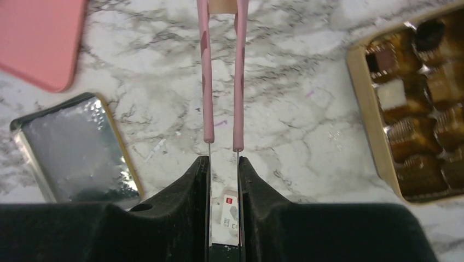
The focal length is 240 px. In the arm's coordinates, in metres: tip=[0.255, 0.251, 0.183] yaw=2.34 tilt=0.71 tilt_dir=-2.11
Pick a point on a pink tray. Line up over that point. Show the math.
Pink tray: pixel (41, 23)
Where the gripper would land: (258, 122)
Error right in the image ≈ -0.304 m
Error up in the image ≈ 0.139 m
Image right, in the arm's axes = (cos(yaw), sin(yaw)) = (cos(2.34), sin(2.34)) = (-0.696, 0.718)
Image up, in the arm's axes = (-sin(yaw), cos(yaw)) = (-0.718, -0.696)
Move = error right * image right + error up * image up = -0.304 * (-0.696, 0.718) + 0.139 * (-0.718, -0.696) = (0.112, -0.315) m
New position = tip + move = (0.255, 0.251) + (0.112, -0.315) = (0.367, -0.064) m
Distance to move = sqrt(0.112^2 + (-0.315)^2) = 0.334 m
Lined up to begin with (within 0.02 m)? 0.334 >= 0.02, so no
